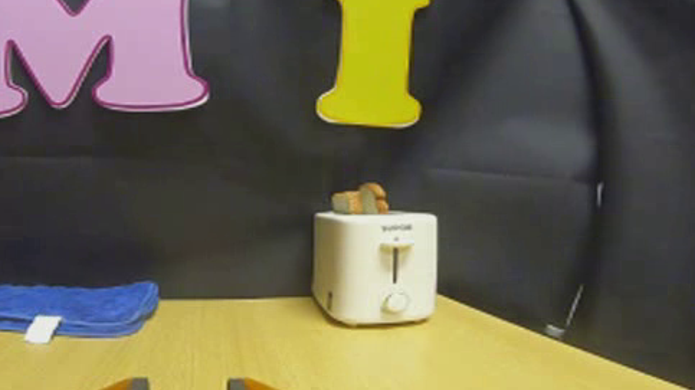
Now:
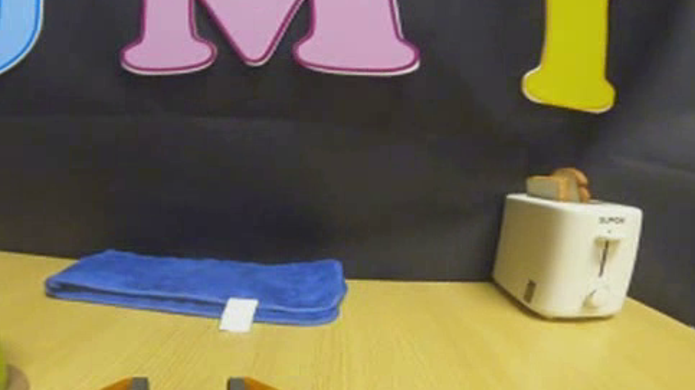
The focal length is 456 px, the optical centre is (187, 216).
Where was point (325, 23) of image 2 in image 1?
[121, 65]
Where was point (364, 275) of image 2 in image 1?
[183, 295]
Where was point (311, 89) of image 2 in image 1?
[112, 126]
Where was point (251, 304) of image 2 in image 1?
[54, 320]
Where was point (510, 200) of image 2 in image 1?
[317, 217]
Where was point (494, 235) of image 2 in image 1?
[308, 251]
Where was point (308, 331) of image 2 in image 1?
[104, 343]
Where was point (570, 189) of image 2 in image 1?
[366, 202]
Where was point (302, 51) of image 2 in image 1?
[100, 92]
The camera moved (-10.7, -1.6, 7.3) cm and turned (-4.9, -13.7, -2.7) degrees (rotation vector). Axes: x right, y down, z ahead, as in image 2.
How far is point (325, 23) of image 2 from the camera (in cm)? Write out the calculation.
In image 1: (121, 65)
Lens distortion: too large to triangulate
Depth ≈ 50.7 cm
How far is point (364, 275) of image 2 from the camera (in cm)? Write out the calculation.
In image 1: (183, 295)
Lens distortion: too large to triangulate
Depth ≈ 62.8 cm
